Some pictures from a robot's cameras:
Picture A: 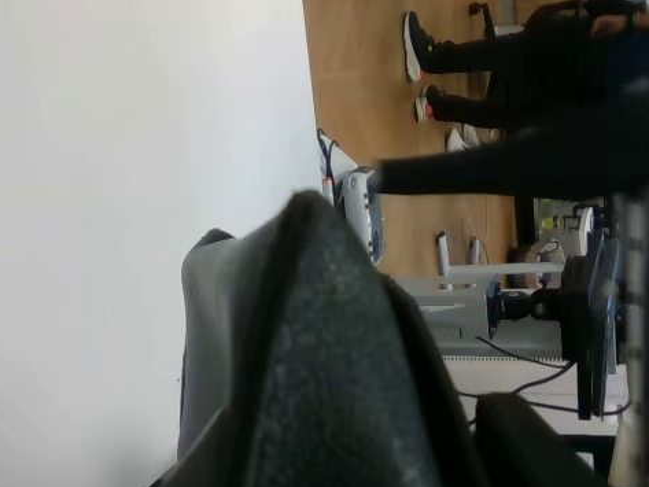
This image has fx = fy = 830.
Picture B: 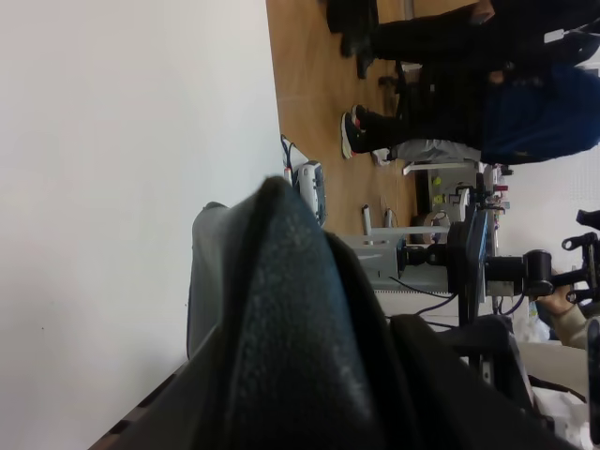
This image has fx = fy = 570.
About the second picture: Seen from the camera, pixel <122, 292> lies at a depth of 45.5 centimeters.
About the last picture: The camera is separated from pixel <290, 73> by 230.1 centimeters.
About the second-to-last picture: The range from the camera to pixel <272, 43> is 66.6 centimeters.
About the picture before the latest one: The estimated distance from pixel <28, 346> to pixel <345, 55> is 213.0 centimeters.
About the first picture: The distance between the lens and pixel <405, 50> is 295.4 centimeters.
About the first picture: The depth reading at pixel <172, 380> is 53.5 centimeters.
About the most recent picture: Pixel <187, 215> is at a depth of 54.0 centimeters.
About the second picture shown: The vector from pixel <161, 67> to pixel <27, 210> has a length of 19.0 centimeters.
